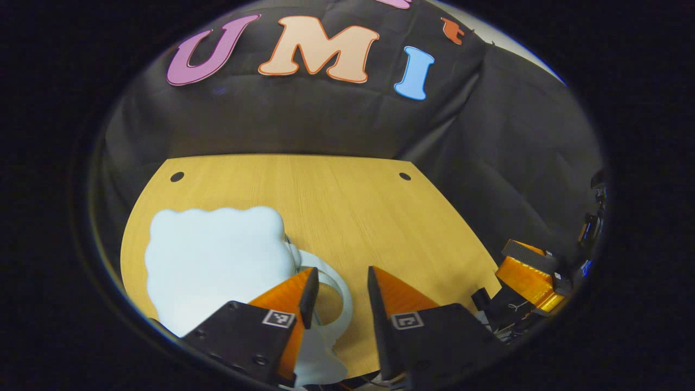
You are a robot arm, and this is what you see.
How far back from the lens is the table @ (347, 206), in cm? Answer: Roughly 45.7 cm from the viewpoint.
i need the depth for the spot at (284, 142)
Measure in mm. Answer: Somewhere near 545 mm.
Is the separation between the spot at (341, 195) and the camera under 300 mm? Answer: No
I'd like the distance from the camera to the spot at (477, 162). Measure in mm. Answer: It's roughly 712 mm from the lens.
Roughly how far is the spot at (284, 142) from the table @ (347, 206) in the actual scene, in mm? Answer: Straight line: 340 mm.
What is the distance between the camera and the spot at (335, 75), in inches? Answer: I'd say 15.8 in.
